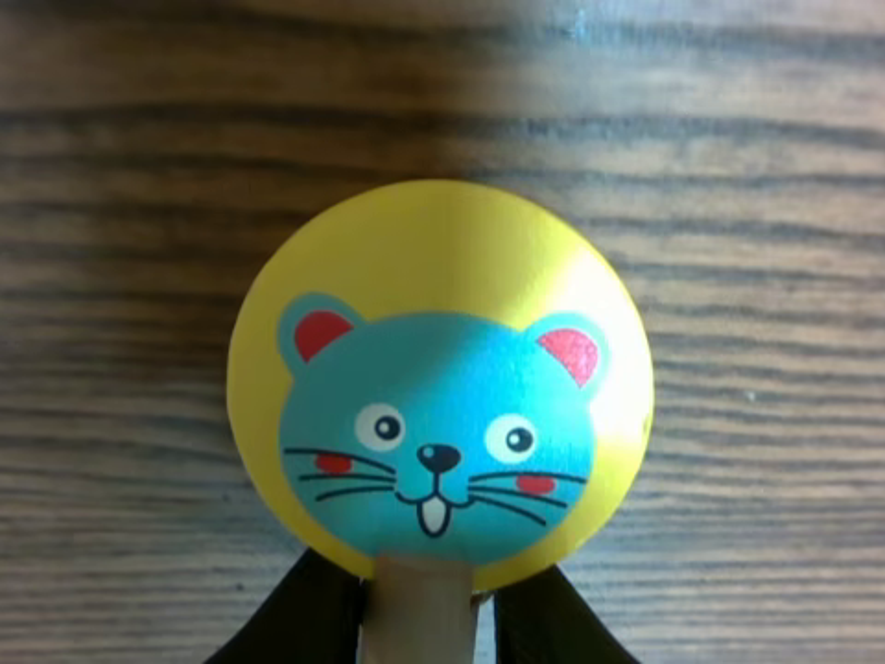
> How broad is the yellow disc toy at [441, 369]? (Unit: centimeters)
That'd be about 4.8 cm.
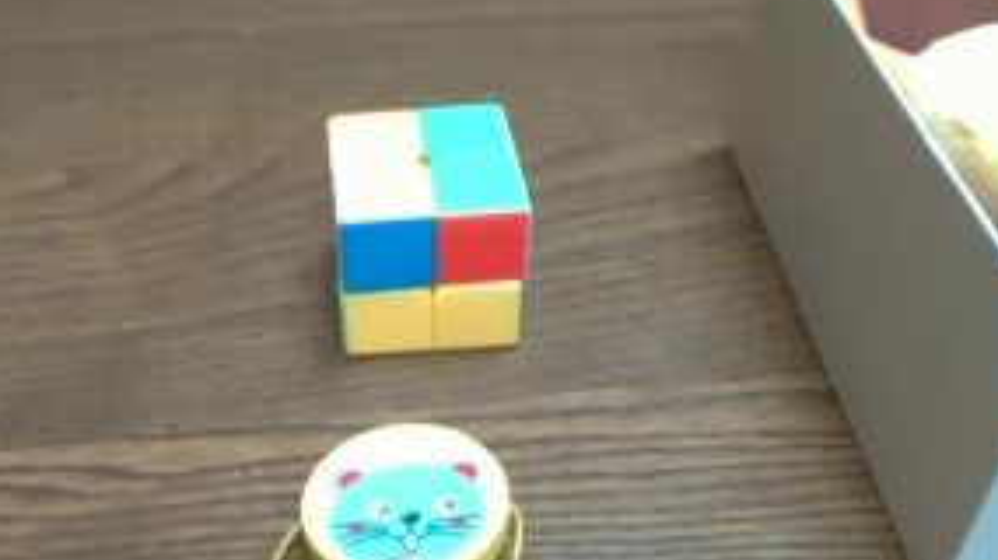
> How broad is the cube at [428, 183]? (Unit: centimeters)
That'd be about 4.9 cm.
